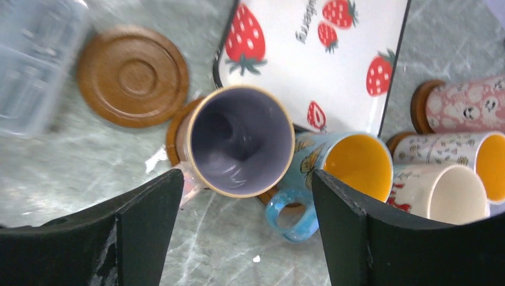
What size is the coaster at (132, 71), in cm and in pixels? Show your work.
Actual span ≈ 10.8 cm
Opposite edges: (133, 25), (133, 127)
Span in the image = 127 − 25 = 102 px
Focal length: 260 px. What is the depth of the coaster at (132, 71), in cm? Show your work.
Depth = focal length × actual span ÷ span in the image = 260 × 10.8 ÷ 102 = 27.5 cm
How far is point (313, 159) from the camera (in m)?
0.24
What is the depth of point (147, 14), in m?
0.29
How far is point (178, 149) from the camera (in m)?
0.29
